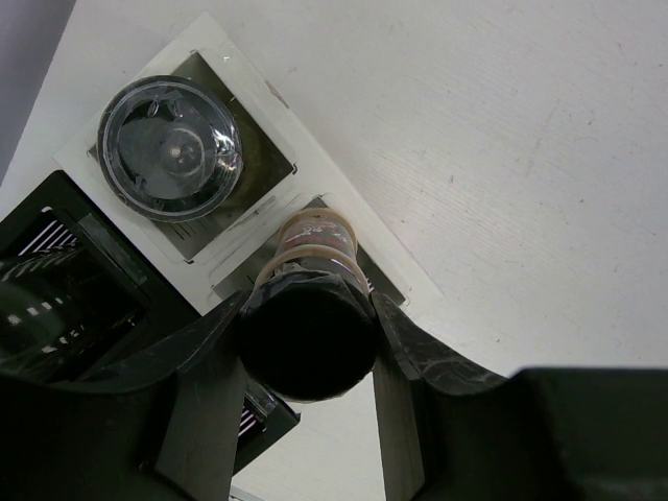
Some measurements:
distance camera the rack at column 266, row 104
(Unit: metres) 0.201 metres
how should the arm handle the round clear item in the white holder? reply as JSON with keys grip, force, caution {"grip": "close the fingers on opposite sides of the round body", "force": "light to moderate", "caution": "smooth shiny surface may slip, lift straight up out of the holder"}
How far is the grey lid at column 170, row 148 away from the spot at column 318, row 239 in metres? 0.079 metres
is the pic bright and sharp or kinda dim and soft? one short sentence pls It's fairly dim and a bit soft, with the dark areas at the bottom losing detail.
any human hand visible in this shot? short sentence No, there's no human hand in view.
